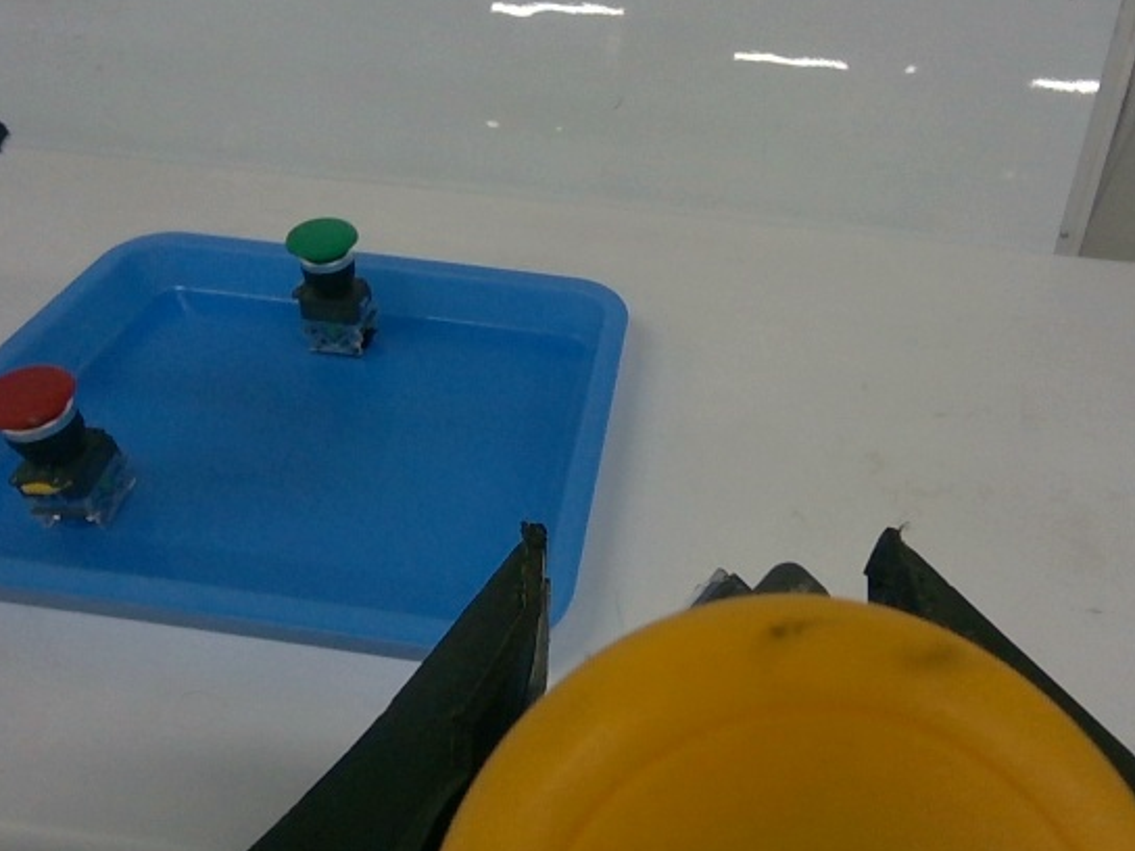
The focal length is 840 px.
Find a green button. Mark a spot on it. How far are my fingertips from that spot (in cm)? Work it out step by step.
Where the fingertips would meet: pixel (708, 574), depth ≈ 10.1 cm
Green button: pixel (318, 240), depth ≈ 45.7 cm
Forward = object depth - fingertip depth = 45.7 - 10.1 = 35.6 cm
Right of the fingertips ≈ -18.2 cm
Down from the fingertips ≈ -10.2 cm
Straight-line distance = √(forward² + right² + down²) = √(35.6² + (-18.2)² + (-10.2)²) = 41.3 cm
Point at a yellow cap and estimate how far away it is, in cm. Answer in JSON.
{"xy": [791, 726], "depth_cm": 6.2}
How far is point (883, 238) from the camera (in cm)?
65.3
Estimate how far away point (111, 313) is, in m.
0.50
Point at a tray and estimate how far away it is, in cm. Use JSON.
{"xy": [332, 501], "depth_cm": 41.7}
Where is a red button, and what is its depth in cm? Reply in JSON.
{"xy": [26, 397], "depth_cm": 35.5}
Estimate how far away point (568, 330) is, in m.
0.52
